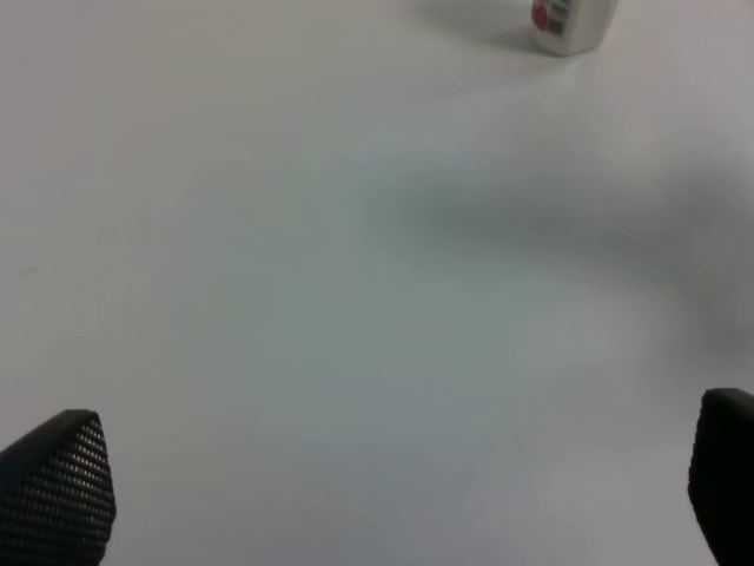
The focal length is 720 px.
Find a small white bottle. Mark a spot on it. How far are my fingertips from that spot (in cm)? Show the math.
Where the fingertips would meet: pixel (402, 451), depth ~ 12.0 cm
Small white bottle: pixel (569, 20), depth ~ 51.0 cm
Ahead = object depth - fingertip depth = 51.0 - 12.0 = 39.0 cm
Right of the fingertips ~ 12.9 cm
Down from the fingertips ~ -21.4 cm
Straight-line distance = sqrt(ahead**2 + right**2 + down**2) = sqrt(39.0**2 + 12.9**2 + (-21.4)**2) = 46.3 cm
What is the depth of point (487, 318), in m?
0.411
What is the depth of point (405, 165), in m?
0.475
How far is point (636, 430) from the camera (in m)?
0.374
